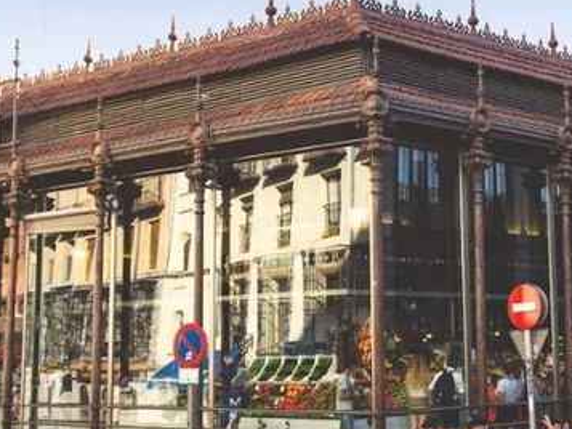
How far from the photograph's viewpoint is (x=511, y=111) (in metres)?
18.3

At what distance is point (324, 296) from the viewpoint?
18.3 meters

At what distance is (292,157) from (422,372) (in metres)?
4.09

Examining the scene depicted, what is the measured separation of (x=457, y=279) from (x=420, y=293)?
78 centimetres

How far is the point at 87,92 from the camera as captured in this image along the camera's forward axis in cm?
2167

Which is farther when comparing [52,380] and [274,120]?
[52,380]

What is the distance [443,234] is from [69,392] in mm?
8382

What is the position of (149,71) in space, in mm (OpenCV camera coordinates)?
(-2532, -2677, 21007)

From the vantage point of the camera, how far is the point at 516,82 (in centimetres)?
1951

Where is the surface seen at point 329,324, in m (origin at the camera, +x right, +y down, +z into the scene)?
(0.71, 1.77, 18.29)

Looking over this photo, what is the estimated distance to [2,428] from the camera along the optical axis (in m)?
21.0

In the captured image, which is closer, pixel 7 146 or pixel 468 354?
pixel 468 354

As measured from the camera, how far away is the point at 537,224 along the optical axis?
20.1 metres

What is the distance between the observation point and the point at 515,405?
60.2 feet

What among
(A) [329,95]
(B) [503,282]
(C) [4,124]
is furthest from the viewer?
(C) [4,124]

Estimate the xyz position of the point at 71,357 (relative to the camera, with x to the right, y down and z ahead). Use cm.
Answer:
(-419, 279, 2253)

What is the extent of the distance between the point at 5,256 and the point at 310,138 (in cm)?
951

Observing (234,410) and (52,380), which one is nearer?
(234,410)

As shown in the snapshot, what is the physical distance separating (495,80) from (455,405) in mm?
5718

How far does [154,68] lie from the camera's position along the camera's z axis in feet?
69.2

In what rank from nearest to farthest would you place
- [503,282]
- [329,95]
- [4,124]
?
[329,95], [503,282], [4,124]

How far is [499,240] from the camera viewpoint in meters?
19.7

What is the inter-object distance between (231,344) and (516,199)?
5651 mm
